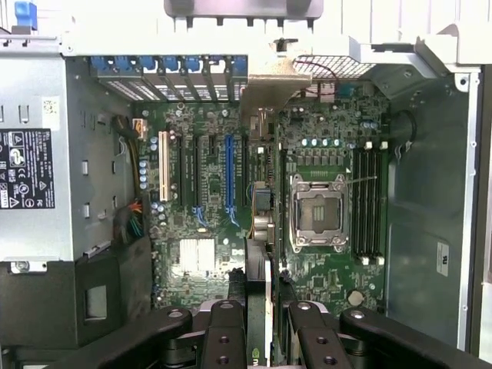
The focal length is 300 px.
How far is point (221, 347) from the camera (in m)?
0.081
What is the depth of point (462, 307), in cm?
25.4
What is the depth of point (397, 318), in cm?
37.2
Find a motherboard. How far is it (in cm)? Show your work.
Pixel: (211, 176)
Edge pixels: (149, 213), (386, 196)
Size in the image = sqrt((386 - 149)^2 + (213 - 196)^2) = 238 px
Physical size: about 30.7 cm
Depth = focal length * physical size / size in the image = 300 * 30.7 / 238 = 38.7 cm
